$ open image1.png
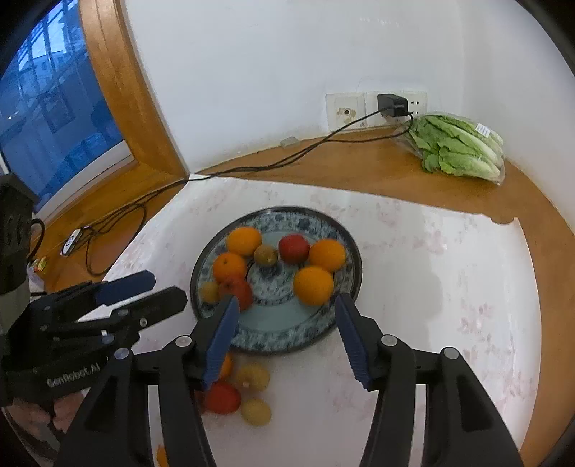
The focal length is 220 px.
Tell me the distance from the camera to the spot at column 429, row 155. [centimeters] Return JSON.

{"answer_cm": 30.9}

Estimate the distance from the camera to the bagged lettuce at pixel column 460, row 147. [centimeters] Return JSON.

{"answer_cm": 26.7}

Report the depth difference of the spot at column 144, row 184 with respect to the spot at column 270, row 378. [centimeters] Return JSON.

{"answer_cm": 26.2}

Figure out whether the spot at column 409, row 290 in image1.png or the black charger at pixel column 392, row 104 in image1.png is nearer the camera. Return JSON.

{"answer": "spot at column 409, row 290 in image1.png"}

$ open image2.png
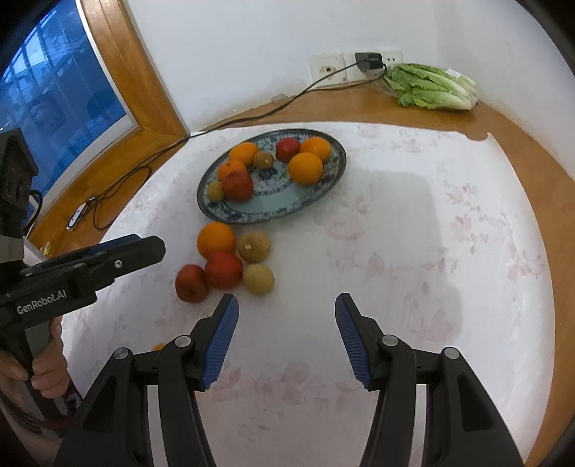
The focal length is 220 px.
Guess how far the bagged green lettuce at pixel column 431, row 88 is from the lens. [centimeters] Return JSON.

{"answer_cm": 27.7}

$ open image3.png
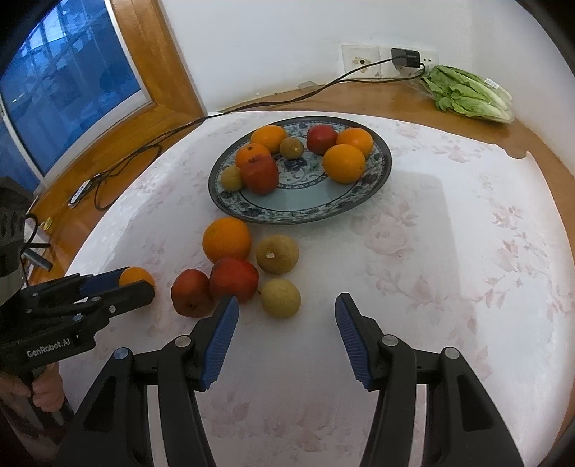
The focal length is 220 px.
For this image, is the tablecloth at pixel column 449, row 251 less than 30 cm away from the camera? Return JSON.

{"answer": true}

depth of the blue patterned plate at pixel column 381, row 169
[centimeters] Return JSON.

{"answer_cm": 17.1}

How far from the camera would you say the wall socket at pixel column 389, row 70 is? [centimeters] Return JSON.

{"answer_cm": 36.2}

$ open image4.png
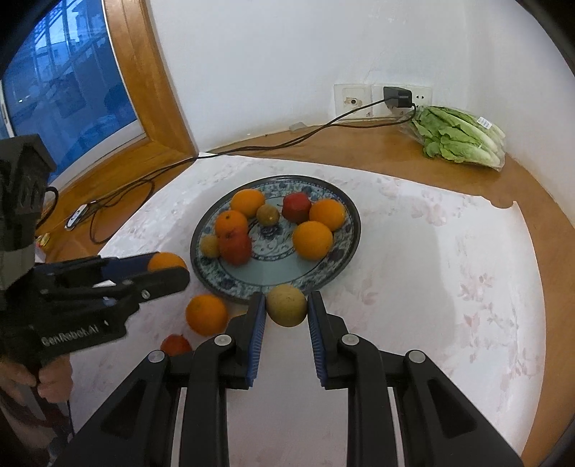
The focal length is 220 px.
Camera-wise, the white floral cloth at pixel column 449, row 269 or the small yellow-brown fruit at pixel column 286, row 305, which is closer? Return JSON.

{"answer": "small yellow-brown fruit"}

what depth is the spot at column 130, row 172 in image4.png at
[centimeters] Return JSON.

{"answer_cm": 43.8}

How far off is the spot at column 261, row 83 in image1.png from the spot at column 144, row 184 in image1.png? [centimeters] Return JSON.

{"answer_cm": 33.7}

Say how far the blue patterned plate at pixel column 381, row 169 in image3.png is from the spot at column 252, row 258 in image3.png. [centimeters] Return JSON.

{"answer_cm": 12.9}

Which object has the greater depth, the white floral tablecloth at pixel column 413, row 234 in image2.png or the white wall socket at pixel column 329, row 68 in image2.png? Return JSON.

{"answer": "white wall socket"}

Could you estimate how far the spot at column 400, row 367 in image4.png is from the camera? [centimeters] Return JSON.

{"answer_cm": 6.4}

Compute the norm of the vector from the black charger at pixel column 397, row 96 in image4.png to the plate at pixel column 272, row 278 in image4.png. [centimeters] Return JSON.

{"answer_cm": 42.4}

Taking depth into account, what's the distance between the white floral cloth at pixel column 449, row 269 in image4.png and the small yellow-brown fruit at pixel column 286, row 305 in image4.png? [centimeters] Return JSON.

{"answer_cm": 16.3}

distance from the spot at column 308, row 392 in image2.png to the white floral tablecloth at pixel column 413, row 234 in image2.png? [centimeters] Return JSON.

{"answer_cm": 14.7}

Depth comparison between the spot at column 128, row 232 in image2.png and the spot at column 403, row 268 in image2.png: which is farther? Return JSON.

{"answer": "spot at column 128, row 232 in image2.png"}

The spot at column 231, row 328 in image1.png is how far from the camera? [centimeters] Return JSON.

{"answer_cm": 10.2}

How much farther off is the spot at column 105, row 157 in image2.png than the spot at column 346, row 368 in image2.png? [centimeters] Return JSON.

{"answer_cm": 28.9}

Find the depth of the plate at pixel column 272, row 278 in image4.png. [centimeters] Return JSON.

{"answer_cm": 19.6}

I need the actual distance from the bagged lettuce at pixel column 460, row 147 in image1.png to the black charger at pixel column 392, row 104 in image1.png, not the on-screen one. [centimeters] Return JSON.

{"answer_cm": 15.7}

